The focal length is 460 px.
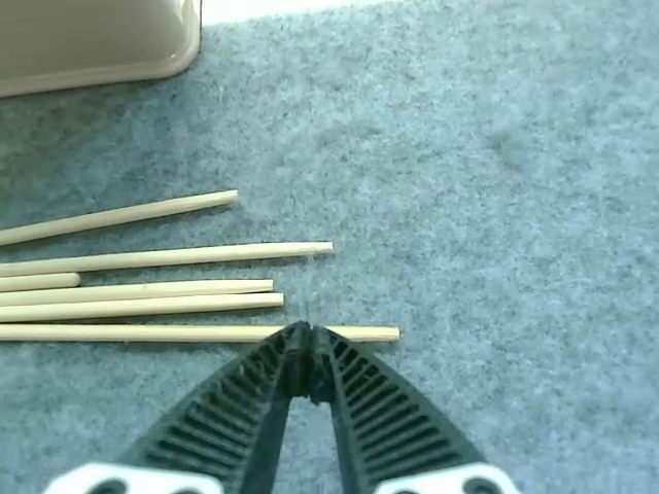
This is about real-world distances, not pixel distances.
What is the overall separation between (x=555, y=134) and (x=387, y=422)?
151 millimetres

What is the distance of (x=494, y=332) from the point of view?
0.161m

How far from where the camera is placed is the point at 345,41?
21.6 cm

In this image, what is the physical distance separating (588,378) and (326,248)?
0.099 meters

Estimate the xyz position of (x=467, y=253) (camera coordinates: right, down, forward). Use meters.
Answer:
(0.047, 0.002, 0.173)

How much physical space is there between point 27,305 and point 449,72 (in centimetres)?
19.2

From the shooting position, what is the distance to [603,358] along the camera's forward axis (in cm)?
15.6

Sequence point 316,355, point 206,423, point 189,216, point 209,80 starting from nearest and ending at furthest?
1. point 206,423
2. point 316,355
3. point 189,216
4. point 209,80

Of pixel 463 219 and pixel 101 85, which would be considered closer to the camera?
pixel 463 219

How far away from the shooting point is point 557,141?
0.190m

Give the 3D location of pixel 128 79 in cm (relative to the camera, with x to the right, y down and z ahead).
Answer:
(-9.6, -7.6, 21.1)

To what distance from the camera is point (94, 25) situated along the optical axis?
187mm

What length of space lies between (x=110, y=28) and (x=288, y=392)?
167 mm

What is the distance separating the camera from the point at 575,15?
216 millimetres

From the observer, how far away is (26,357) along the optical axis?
0.537 ft

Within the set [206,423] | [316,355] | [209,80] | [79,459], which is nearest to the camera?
[206,423]

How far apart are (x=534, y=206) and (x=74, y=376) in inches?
7.01

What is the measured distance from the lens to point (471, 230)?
177 millimetres

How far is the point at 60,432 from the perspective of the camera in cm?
15.4

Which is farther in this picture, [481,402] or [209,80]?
[209,80]

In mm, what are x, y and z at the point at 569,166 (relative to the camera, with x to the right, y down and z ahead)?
(91, -32, 185)

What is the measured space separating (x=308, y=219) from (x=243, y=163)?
0.038 m

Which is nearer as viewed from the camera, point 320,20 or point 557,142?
point 557,142
